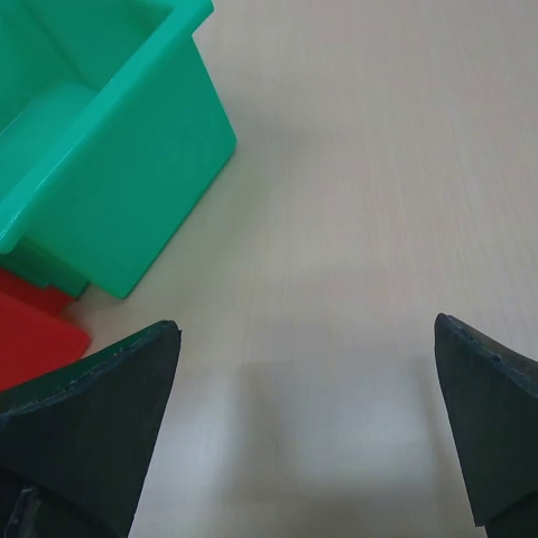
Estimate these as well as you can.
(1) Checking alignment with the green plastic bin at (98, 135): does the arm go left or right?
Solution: left
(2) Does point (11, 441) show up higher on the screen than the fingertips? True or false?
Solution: false
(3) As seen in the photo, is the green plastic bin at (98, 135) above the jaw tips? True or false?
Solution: true
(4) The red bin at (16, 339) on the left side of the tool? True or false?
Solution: true
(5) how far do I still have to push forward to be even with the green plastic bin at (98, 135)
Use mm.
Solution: 56 millimetres
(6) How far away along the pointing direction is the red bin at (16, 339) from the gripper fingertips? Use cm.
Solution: 0.7 centimetres
